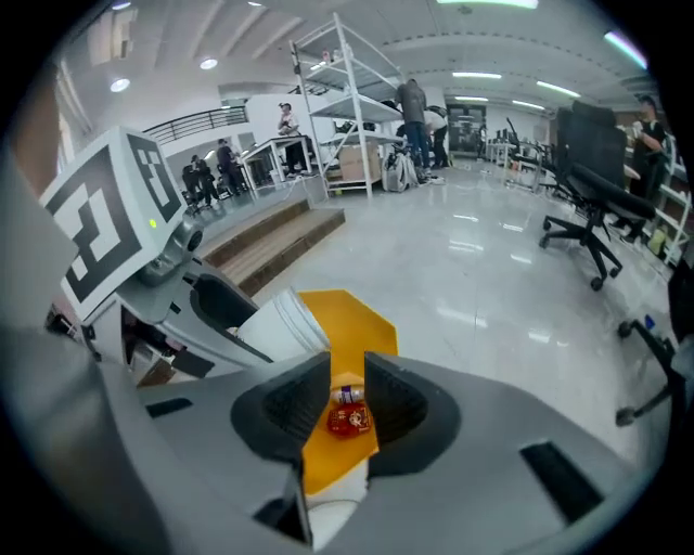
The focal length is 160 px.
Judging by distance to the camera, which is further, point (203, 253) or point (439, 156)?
point (439, 156)

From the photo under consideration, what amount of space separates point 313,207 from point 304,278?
116.4cm

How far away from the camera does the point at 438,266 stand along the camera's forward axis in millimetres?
634

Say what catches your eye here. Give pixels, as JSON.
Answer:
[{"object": "red packet", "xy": [350, 422]}]

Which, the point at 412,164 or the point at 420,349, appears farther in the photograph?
the point at 412,164

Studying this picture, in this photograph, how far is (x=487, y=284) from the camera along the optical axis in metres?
0.51

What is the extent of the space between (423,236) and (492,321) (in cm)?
55.4

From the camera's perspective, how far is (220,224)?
100.7cm

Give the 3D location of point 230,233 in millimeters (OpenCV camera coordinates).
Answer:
(-778, -279, 933)

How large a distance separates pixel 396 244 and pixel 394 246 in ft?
0.08

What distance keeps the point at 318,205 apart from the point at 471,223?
142.5cm

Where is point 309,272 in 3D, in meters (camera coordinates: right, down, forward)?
(-0.183, -0.014, 0.771)

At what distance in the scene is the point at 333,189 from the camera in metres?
1.74

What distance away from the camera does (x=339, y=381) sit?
0.36 m

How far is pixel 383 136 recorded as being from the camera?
146.8 cm

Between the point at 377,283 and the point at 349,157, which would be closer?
the point at 377,283

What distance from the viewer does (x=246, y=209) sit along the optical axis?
1.14 meters

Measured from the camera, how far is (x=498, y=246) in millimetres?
650
